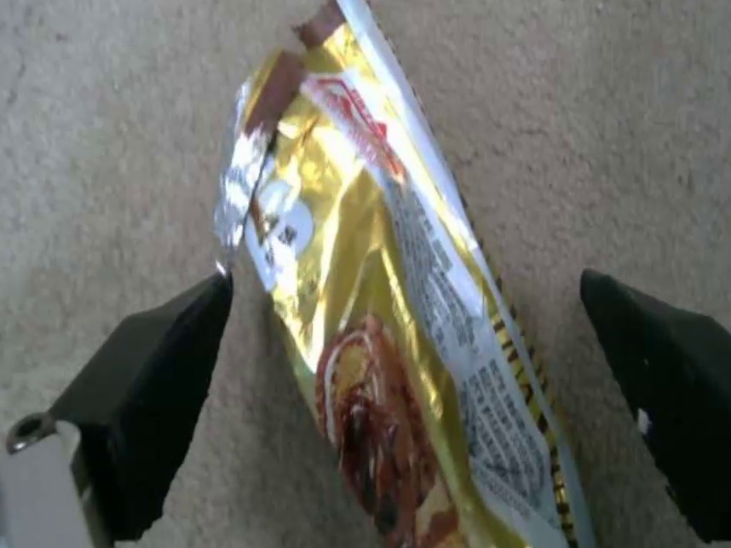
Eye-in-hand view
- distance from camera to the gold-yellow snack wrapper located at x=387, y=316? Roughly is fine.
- 4 in
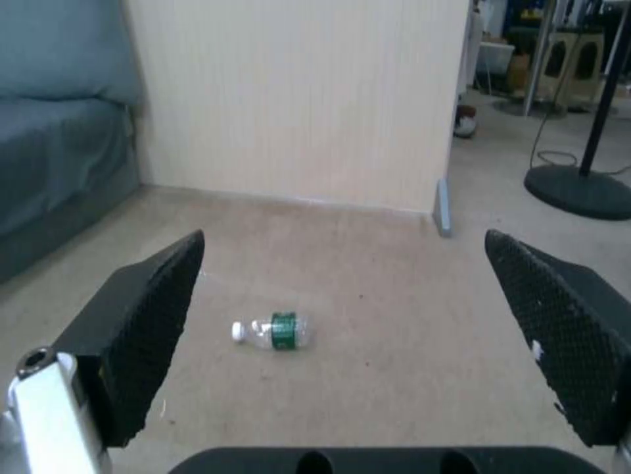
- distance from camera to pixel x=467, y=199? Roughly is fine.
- 54 in
